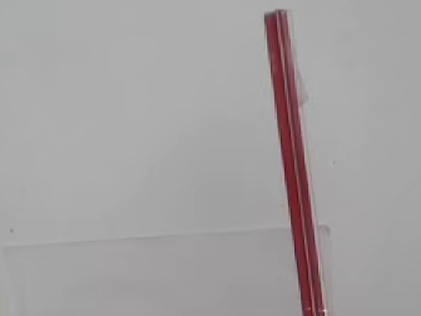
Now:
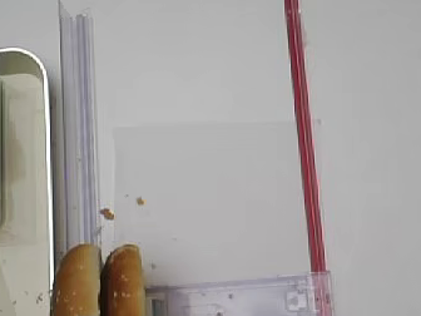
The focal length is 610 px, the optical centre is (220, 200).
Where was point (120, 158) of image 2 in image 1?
[21, 296]
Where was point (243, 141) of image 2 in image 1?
[212, 262]
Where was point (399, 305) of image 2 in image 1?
out of view
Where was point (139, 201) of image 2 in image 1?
out of view
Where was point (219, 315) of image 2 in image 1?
out of view
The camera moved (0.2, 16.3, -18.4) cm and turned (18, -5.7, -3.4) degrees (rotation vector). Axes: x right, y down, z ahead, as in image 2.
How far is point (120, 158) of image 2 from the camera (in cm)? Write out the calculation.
In image 1: (21, 296)
Lens distortion: small
Corrected for the turn = (21, 296) rotated by (-18, 5.7, 3.4) degrees = (58, 492)
Disparity in y = 492 - 158 = 334 px
Pixels from centre = 492 - 200 = 292 px
Depth = (focal length * move down - pixels from centre * move ahead) / disparity = (610 * 16.3 - 292 * (-18.4)) / 334 = (9943 - (-5372.8)) / 334 = 15315.8 / 334 = 45.9 cm
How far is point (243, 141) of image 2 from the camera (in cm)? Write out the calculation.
In image 1: (212, 262)
Lens distortion: small
Corrected for the turn = (212, 262) rotated by (-18, 5.7, 3.4) degrees = (265, 471)
Disparity in y = 471 - 141 = 330 px
Pixels from centre = 471 - 200 = 271 px
Depth = (focal length * move down - pixels from centre * move ahead) / disparity = (610 * 16.3 - 271 * (-18.4)) / 330 = (9943 - (-4986.4)) / 330 = 14929.4 / 330 = 45.2 cm
